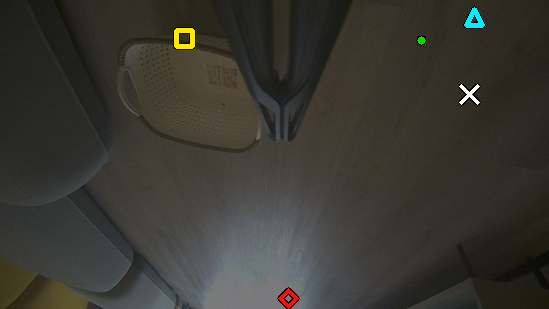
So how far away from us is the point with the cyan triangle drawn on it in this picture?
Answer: Depth: 14.6 inches.
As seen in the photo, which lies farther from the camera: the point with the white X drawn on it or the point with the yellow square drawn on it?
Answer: The point with the white X drawn on it.
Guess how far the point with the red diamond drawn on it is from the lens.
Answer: Roughly 65.2 inches.
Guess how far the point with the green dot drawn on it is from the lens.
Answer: Estimated at 16.2 inches.
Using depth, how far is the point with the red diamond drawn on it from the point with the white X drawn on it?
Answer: Just about 69.5 inches.
